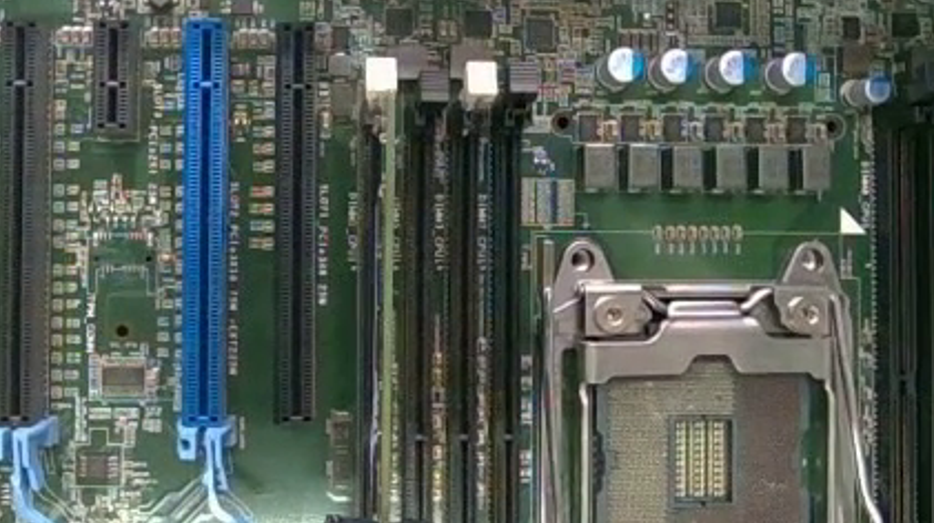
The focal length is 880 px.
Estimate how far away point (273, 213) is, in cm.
20.3
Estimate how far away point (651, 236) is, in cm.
20.7
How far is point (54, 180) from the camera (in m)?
0.202
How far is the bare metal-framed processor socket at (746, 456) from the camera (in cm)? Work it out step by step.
Physical size ≈ 7.8 cm
Opposite edges: (541, 453), (865, 459)
Size in the image = √((865 - 541)² + (459 - 453)²) = 324 px
Depth = focal length × physical size / size in the image = 880 × 7.8 / 324 = 21.2 cm
